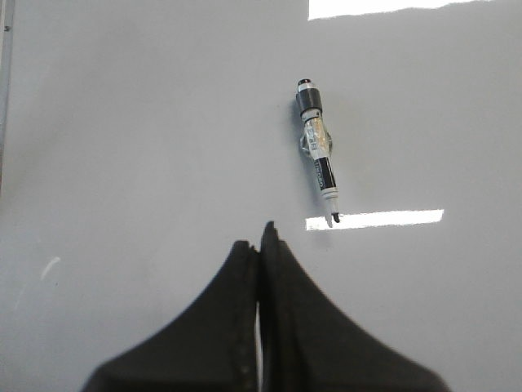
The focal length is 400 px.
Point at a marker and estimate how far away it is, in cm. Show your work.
Location: (316, 140)
Endpoints: (308, 79), (323, 197)
Size in pixels = √((323 - 308)² + (197 - 79)²) = 119 px
Actual size ≈ 11.2 cm
Distance = focal length · actual size / size in pixels = 400 · 11.2 / 119 = 37.6 cm
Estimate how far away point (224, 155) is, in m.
0.391
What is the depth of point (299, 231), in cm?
37.1
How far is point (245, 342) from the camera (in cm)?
6.9
